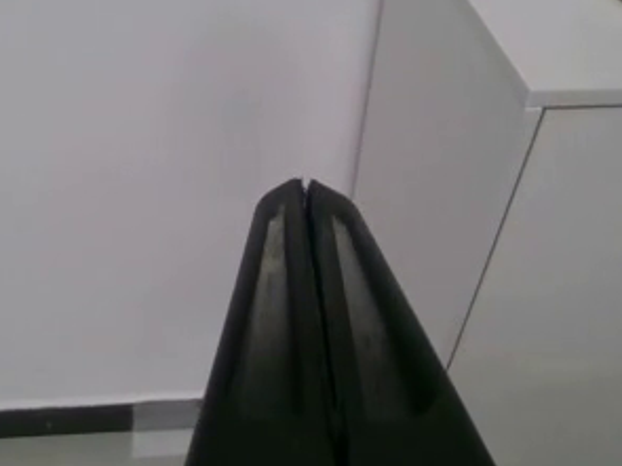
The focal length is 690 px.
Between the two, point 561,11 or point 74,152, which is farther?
point 74,152

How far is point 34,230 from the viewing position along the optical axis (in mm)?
664

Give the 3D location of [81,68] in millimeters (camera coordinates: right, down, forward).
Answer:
(-188, -134, 550)

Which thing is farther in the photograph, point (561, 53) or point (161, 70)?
point (161, 70)

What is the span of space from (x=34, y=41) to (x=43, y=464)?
1.971 feet

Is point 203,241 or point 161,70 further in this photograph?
point 203,241

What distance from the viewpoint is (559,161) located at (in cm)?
32.9

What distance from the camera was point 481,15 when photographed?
0.36 metres

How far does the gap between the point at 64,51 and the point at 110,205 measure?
0.17 metres

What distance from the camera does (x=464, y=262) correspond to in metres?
0.40

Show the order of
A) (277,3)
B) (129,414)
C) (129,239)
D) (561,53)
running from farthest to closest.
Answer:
1. (129,414)
2. (129,239)
3. (277,3)
4. (561,53)

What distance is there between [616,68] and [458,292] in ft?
0.49

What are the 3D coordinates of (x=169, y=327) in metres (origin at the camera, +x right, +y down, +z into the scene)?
(-0.167, 0.110, 0.799)

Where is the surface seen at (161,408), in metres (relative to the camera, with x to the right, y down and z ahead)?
(-0.200, 0.232, 0.905)

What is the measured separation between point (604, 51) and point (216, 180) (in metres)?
0.39

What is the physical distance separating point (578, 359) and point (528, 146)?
19.8 cm

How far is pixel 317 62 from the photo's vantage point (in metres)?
0.58

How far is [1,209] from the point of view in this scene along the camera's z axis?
63.8cm

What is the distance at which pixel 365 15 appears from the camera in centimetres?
55.5

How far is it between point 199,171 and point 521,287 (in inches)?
13.59

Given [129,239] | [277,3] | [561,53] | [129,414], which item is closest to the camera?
[561,53]

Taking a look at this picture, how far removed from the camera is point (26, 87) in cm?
55.3

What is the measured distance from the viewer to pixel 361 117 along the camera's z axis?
2.048 feet
